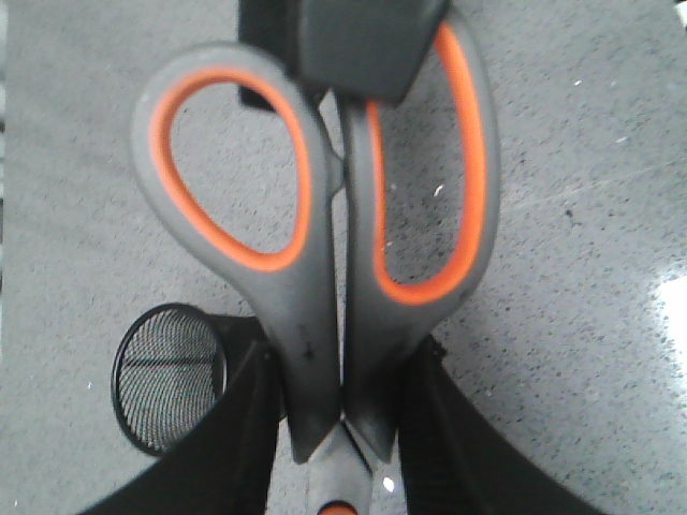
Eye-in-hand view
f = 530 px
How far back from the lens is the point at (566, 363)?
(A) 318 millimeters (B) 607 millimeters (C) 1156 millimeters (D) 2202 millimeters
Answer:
(A) 318 millimeters
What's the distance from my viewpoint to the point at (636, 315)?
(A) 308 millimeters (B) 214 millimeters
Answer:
(A) 308 millimeters
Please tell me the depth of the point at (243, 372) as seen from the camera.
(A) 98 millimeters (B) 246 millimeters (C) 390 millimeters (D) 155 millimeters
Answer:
(A) 98 millimeters
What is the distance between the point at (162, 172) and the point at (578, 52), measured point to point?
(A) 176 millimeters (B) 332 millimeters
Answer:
(B) 332 millimeters
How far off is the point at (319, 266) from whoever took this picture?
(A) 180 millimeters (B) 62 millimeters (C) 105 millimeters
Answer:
(C) 105 millimeters
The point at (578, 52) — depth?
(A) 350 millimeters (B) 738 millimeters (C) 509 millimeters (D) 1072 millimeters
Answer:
(A) 350 millimeters
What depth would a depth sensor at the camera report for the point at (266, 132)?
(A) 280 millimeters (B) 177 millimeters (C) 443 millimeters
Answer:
(C) 443 millimeters
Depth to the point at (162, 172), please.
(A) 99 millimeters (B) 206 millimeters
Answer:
(A) 99 millimeters
